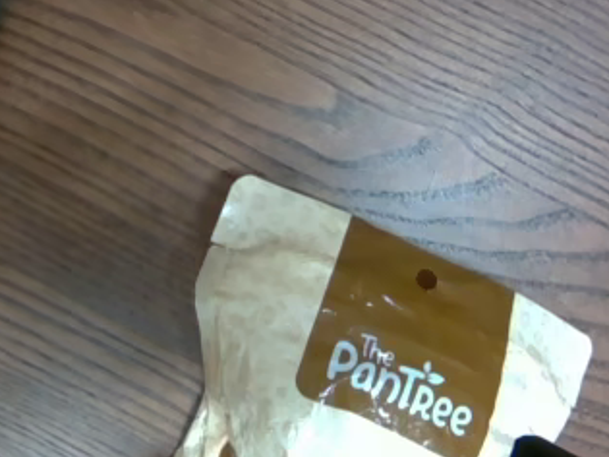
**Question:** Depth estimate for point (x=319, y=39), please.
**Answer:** 244 mm

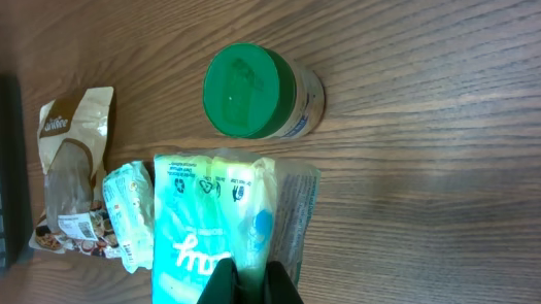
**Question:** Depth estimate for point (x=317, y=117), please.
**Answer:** 278 mm

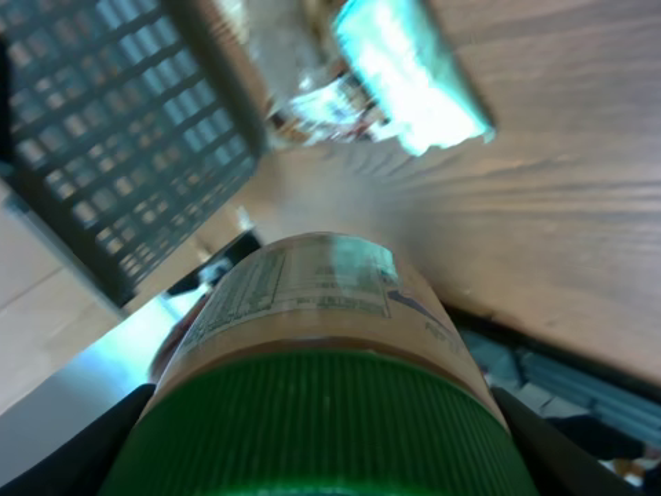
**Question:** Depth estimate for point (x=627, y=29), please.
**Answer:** 207 mm

